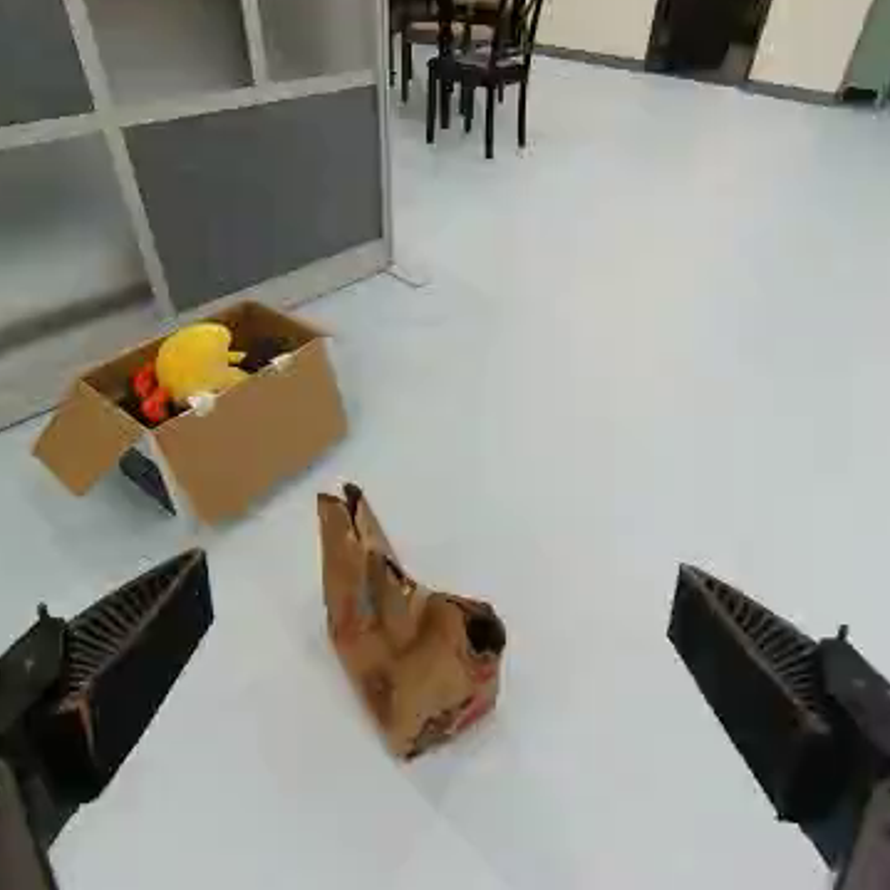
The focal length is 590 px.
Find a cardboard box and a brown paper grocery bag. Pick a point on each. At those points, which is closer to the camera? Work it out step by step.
Cardboard box: at (271, 427), depth ≈ 129.2 cm
Brown paper grocery bag: at (420, 650), depth ≈ 83.5 cm
Depths: 83.5 < 129.2
Closer: brown paper grocery bag
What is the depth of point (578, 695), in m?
1.024
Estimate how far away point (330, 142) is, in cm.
181.1
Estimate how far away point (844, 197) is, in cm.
300.9
